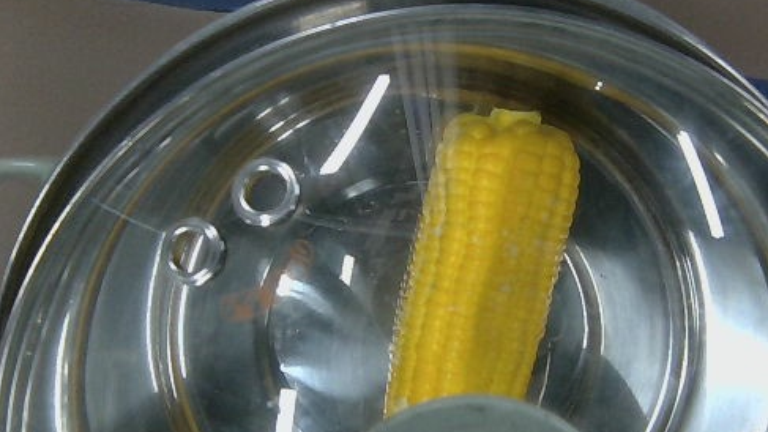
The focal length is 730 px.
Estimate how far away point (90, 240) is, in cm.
20.1
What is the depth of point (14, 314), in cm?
19.2
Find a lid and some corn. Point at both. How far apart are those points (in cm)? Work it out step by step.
Lid: at (201, 303), depth ≈ 25.8 cm
Corn: at (502, 193), depth ≈ 22.6 cm
Gap across the image ≈ 10.9 cm
Depth gap = 25.8 - 22.6 = 3.2 cm
Total distance = sqrt(gap across the image^2 + depth gap^2) = sqrt(10.9^2 + 3.2^2) = 11.4 cm
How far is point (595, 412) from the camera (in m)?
0.289
